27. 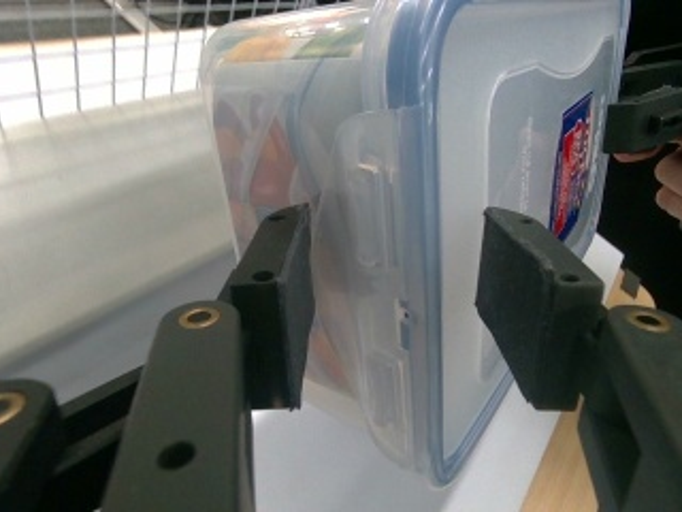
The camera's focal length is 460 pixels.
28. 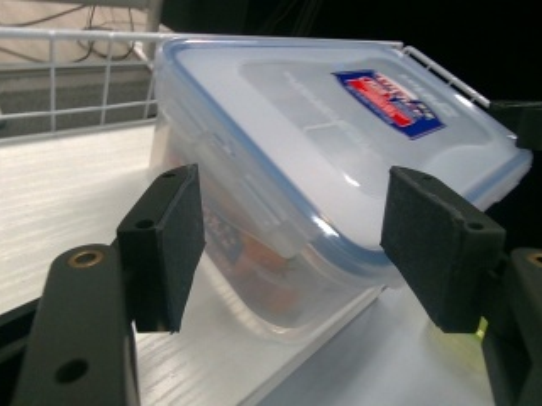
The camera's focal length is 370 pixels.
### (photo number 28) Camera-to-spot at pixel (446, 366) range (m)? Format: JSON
{"value_m": 0.436}

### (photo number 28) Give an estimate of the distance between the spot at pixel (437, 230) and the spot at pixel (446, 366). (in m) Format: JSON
{"value_m": 0.431}

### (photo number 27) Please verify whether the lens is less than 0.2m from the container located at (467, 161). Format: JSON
{"value": true}

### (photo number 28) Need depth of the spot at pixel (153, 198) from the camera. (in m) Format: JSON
{"value_m": 0.090}

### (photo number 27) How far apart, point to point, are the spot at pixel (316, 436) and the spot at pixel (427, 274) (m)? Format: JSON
{"value_m": 0.180}

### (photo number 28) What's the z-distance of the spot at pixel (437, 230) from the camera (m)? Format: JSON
{"value_m": 0.088}

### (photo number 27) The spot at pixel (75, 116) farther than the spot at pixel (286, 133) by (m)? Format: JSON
{"value_m": 0.207}

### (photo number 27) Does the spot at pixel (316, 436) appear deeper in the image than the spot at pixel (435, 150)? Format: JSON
{"value": true}

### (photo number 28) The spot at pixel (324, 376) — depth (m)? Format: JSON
{"value_m": 0.368}

